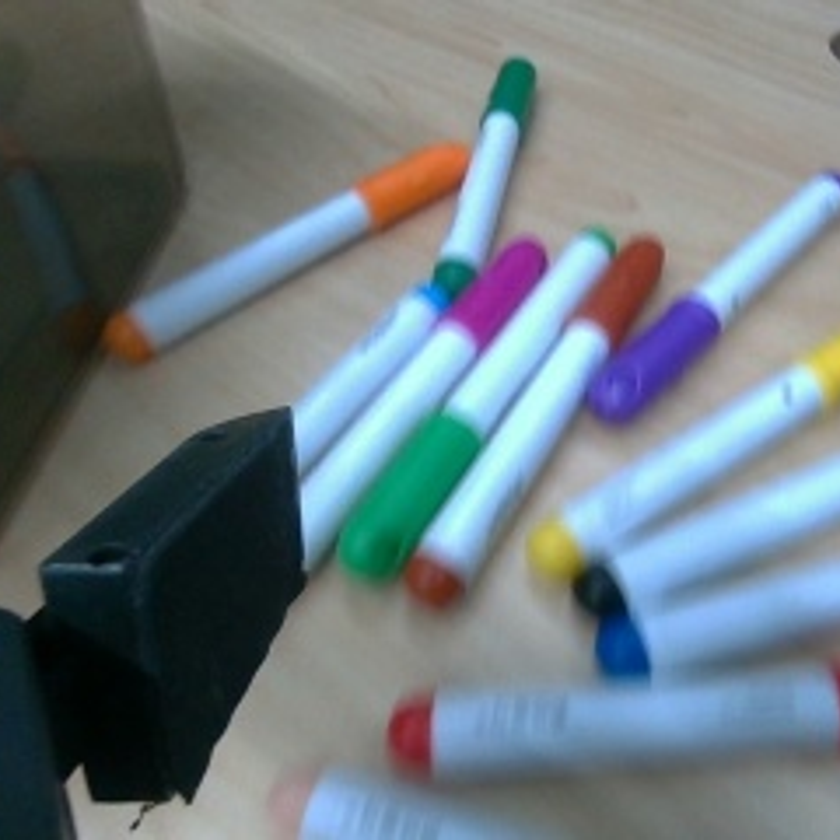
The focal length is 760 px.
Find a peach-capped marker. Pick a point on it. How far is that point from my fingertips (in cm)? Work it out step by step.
Where the fingertips would meet: at (580, 464), depth ≈ 11.2 cm
Peach-capped marker: at (393, 190), depth ≈ 25.8 cm
Ahead = object depth - fingertip depth = 25.8 - 11.2 = 14.6 cm
Right of the fingertips ≈ -5.2 cm
Down from the fingertips ≈ -8.4 cm
Total distance = sqrt(ahead^2 + right^2 + down^2) = sqrt(14.6^2 + (-5.2)^2 + (-8.4)^2) = 17.6 cm
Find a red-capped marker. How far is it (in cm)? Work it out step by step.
Pixel: (477, 733)
Edge pixels: (696, 683), (701, 757)
Apparent span = sqrt((701 - 696)^2 + (757 - 683)^2) = 74 px
Real span ≈ 1.4 cm
Distance from the camera = focal length * real span / apparent span = 760 * 1.4 / 74 = 14.4 cm
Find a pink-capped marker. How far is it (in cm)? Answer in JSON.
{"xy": [474, 323], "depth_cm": 21.7}
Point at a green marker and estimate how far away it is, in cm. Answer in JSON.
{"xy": [404, 498], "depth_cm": 18.1}
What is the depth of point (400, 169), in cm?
26.2
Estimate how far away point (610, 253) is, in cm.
23.9
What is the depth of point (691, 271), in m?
0.251
